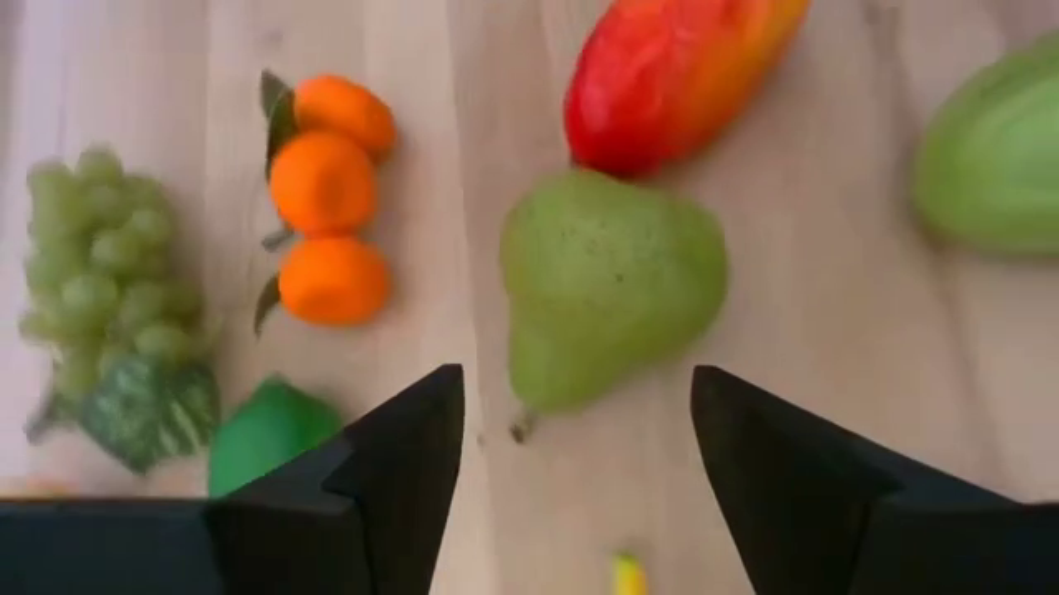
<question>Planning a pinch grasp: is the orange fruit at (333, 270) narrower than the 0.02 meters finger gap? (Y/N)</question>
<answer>N</answer>
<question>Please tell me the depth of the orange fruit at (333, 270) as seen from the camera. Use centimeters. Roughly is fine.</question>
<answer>21 centimeters</answer>
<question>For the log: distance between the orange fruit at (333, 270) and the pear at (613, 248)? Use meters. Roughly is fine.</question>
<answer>0.12 meters</answer>
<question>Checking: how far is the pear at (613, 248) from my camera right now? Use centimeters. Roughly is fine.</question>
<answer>16 centimeters</answer>
